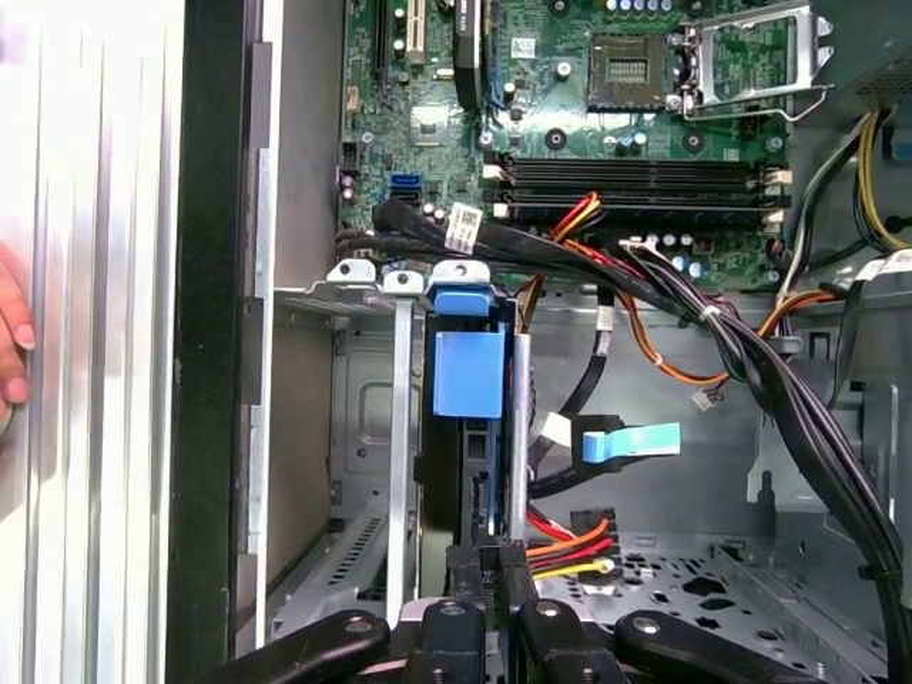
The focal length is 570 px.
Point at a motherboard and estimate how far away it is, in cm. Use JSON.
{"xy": [508, 107], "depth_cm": 31.3}
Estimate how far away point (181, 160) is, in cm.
16.2
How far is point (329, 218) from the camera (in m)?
0.303
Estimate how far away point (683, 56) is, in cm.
30.5
